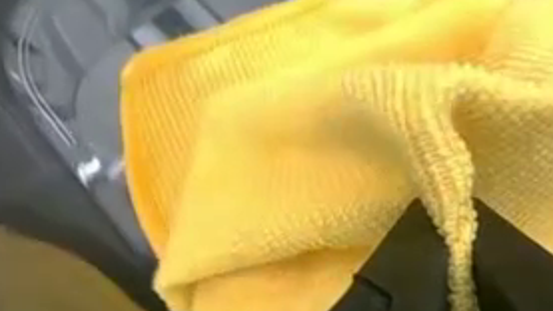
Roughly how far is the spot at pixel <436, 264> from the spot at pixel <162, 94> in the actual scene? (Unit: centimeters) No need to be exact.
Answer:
10 cm.
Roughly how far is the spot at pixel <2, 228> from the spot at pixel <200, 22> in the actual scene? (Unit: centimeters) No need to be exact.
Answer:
7 cm.
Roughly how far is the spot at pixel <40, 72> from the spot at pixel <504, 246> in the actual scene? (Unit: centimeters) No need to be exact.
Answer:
14 cm.
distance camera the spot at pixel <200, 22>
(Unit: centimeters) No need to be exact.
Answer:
19 cm.
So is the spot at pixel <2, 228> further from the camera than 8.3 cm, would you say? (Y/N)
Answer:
Y.
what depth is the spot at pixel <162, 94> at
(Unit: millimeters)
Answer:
163 mm.
